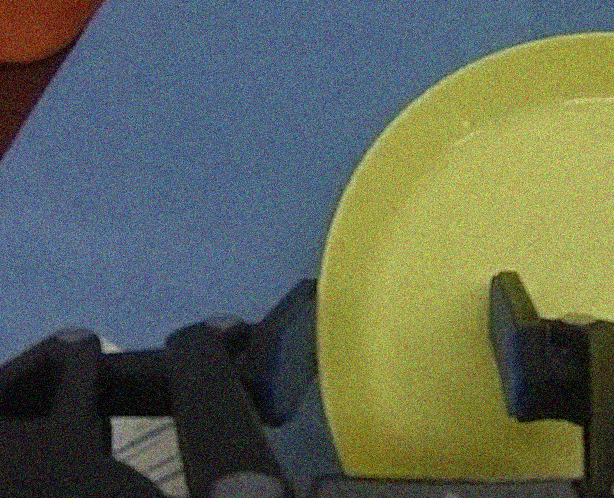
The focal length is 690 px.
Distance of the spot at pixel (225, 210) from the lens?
~198 millimetres.

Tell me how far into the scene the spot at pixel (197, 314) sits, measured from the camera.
~181 millimetres.

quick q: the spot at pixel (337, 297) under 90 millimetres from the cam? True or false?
False.

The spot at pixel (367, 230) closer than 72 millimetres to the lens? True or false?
False.

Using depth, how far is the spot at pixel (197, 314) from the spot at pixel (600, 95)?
~130 millimetres.

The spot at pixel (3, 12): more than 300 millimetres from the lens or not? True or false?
True.

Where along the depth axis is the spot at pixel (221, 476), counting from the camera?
~70 millimetres.

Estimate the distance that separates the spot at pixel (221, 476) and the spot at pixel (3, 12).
~464 millimetres.

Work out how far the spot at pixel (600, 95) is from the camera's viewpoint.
~183 millimetres.

